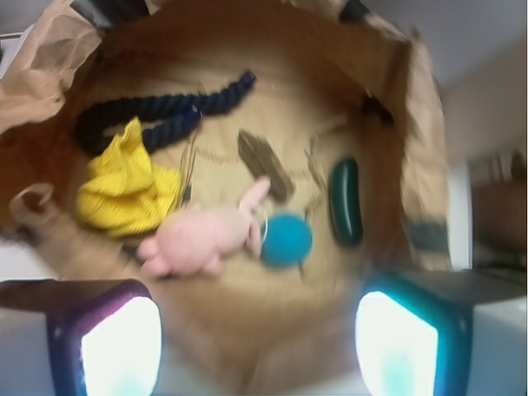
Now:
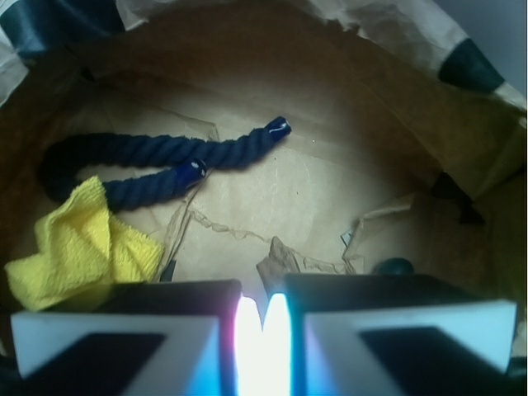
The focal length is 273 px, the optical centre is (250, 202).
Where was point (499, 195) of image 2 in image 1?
[393, 90]
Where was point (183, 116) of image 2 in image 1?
[176, 80]
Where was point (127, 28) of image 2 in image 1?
[150, 13]
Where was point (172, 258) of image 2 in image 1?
[188, 184]
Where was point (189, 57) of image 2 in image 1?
[175, 35]
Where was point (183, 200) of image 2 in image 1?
[188, 141]
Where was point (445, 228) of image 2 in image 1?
[374, 132]
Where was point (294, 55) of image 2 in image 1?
[251, 24]
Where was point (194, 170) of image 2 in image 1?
[195, 113]
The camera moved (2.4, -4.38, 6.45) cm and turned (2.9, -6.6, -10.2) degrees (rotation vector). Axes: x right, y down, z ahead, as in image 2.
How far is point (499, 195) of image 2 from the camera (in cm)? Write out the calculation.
In image 1: (393, 90)
Lens distortion: too large to triangulate
Estimated depth ≈ 10.4 cm
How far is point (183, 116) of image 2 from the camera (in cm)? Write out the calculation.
In image 1: (176, 80)
Lens distortion: small
Without the rotation = (176, 80) rotated by (-2.9, 6.6, 10.2) degrees = (230, 90)
Parallax in x = 230 - 183 = 47 px
Pixels from centre = 230 - 250 = -20 px
Depth = (focal length · move right - pixels from centre · move ahead) / parallax = (273 · 2.4 - (-20) · 6.45) / 47 = (655.2 - (-129)) / 47 = 784.2 / 47 = 16.7 cm
